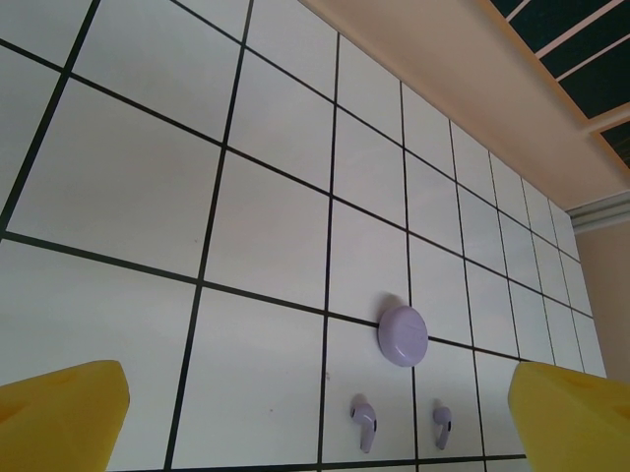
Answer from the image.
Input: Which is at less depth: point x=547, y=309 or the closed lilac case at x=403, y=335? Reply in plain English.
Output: The closed lilac case at x=403, y=335 sits closer.
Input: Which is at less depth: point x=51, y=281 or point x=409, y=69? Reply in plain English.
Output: Point x=51, y=281 sits closer.
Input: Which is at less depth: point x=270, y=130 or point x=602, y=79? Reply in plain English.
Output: Point x=270, y=130 sits closer.
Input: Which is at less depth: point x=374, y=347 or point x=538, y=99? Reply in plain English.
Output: Point x=374, y=347 sits closer.
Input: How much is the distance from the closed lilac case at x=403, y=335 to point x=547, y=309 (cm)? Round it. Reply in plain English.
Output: It comes to 36 centimeters.
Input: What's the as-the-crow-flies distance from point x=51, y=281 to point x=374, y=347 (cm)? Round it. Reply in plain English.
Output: ~22 centimeters
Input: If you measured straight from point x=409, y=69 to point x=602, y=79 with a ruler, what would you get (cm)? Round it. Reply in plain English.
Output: approx 25 centimeters
